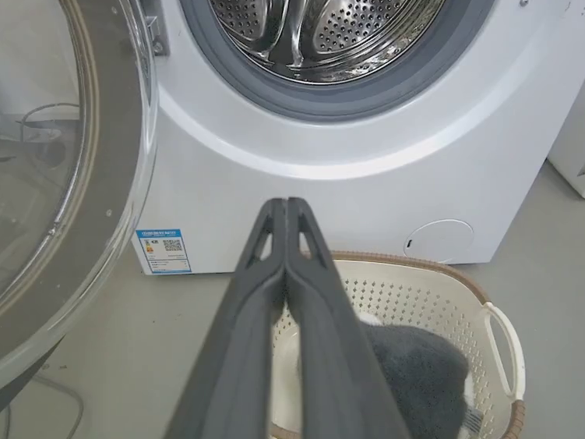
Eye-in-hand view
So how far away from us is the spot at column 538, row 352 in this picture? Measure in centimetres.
59.5 cm
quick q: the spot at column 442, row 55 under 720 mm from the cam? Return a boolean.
true
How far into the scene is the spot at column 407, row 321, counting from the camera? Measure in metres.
0.565 m
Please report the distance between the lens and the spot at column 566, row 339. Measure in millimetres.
609 mm
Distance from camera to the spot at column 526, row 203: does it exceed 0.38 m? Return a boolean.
true
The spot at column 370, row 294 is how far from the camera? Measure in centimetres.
57.3 cm
